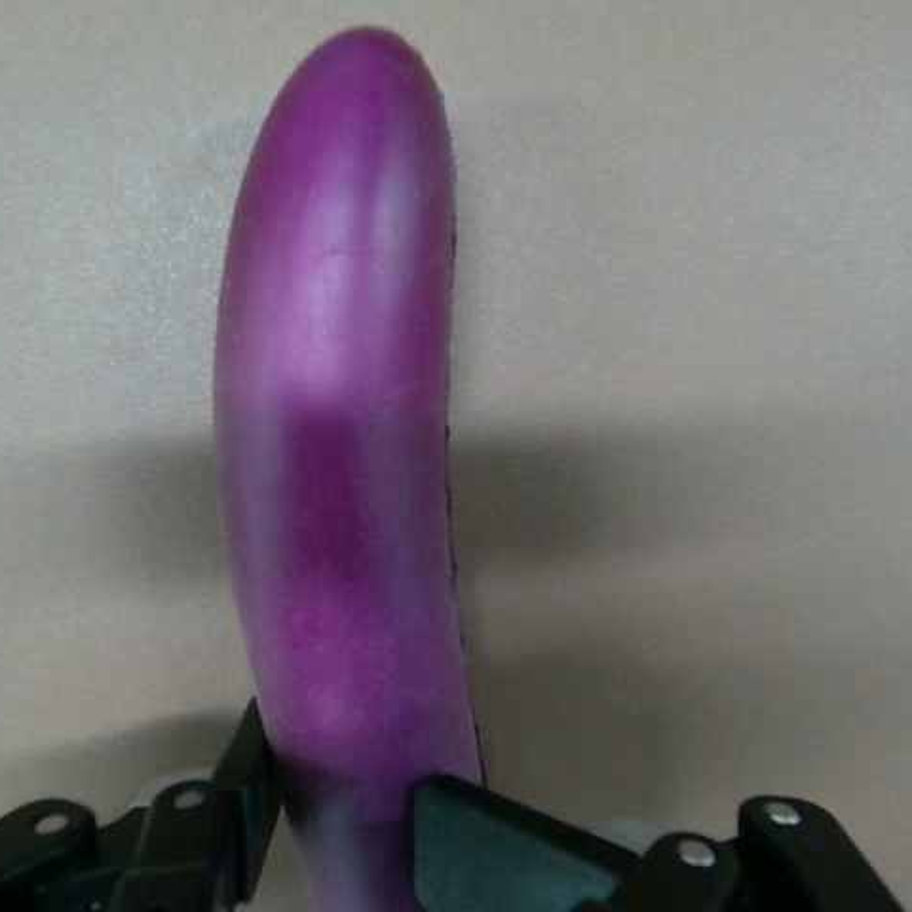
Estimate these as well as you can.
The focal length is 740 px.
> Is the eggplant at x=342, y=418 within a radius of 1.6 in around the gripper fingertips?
No
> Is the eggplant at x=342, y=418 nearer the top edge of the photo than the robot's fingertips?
Yes
